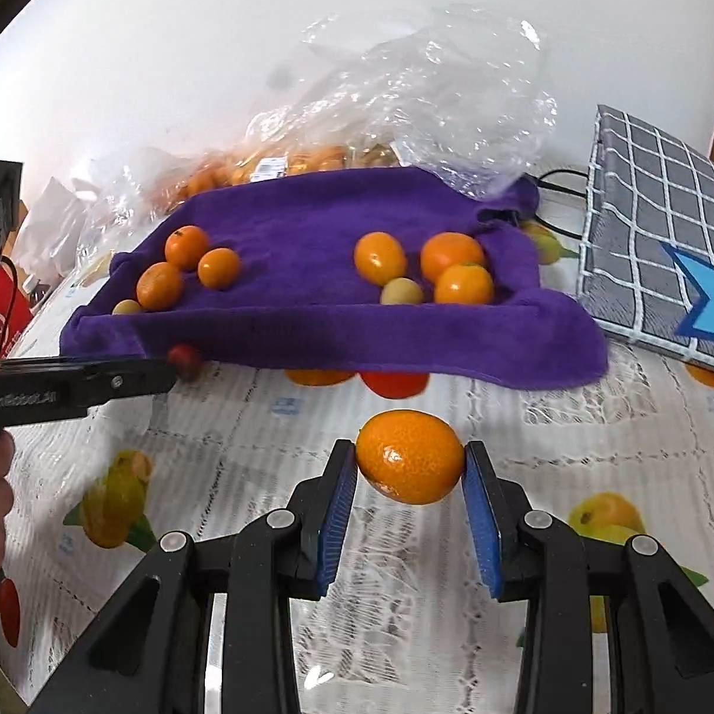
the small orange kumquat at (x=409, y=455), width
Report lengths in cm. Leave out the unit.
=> 3.4
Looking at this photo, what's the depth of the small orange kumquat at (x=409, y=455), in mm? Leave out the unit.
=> 100
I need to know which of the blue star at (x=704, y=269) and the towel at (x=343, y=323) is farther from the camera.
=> blue star
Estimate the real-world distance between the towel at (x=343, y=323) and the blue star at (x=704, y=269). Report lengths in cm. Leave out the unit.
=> 27.1
